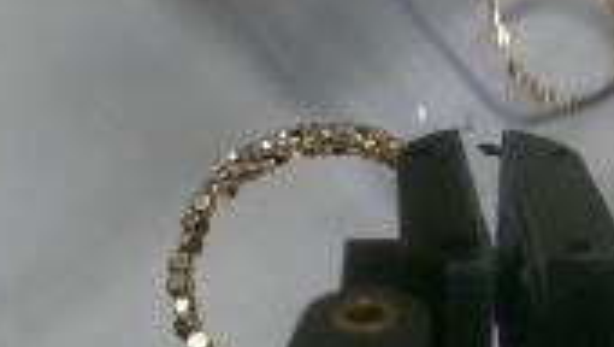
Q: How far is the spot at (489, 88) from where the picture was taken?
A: Around 20.3 cm.
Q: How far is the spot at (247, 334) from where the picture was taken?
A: Around 17.0 cm.
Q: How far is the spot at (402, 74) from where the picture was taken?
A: Around 20.5 cm.
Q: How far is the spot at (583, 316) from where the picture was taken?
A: Around 8.0 cm.
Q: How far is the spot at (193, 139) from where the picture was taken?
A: Around 19.5 cm.
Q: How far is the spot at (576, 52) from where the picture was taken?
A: Around 20.9 cm.
